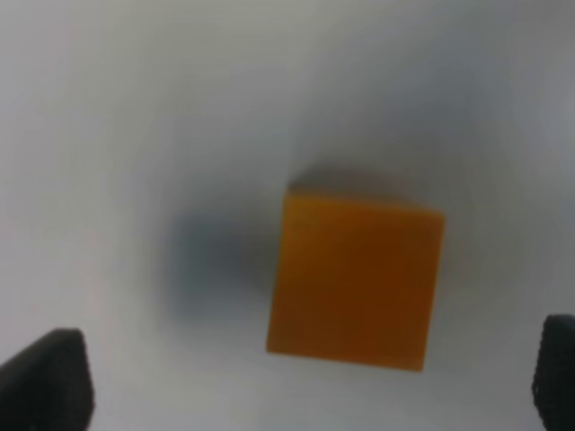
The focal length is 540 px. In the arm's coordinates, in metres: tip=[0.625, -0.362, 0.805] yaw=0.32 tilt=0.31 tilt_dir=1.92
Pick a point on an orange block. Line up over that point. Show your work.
Orange block: pixel (354, 277)
Spot straight below the gripper: (304, 332)
Offset right in the image ≈ 0.013 m
Offset up in the image ≈ 0.015 m
Image right, in the arm's axes = (cos(yaw), sin(yaw)) = (cos(0.32), sin(0.32)) = (0.949, 0.315)
Image up, in the arm's axes = (-sin(yaw), cos(yaw)) = (-0.315, 0.949)
Move = offset right × image right + offset up × image up = 0.013 × (0.949, 0.315) + 0.015 × (-0.315, 0.949) = (0.008, 0.018) m
Target = tip + move = (0.625, -0.362) + (0.008, 0.018) = (0.633, -0.344) m
Length of the move = √(0.008² + 0.018²) = 0.01970 m
Lined up to begin with (within 0.02 m)? 0.01970 < 0.02, so yes
